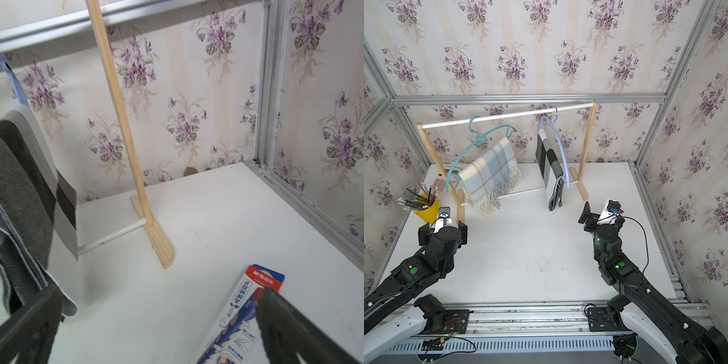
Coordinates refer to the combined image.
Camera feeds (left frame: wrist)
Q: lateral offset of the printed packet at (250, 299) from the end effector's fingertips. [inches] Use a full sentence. The left-right offset of the printed packet at (250, 299) with respect to the end effector is 5.2 inches to the right.
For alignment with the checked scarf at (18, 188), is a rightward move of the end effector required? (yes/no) no
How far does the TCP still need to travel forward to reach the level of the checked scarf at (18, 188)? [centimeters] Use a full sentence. Depth-wise, along the approach, the checked scarf at (18, 188) lies in front of the fingers by 13.2 centimeters.
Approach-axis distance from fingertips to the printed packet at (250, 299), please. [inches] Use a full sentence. The forward offset of the printed packet at (250, 299) from the gripper's fingertips along the tool axis is 4.9 inches.
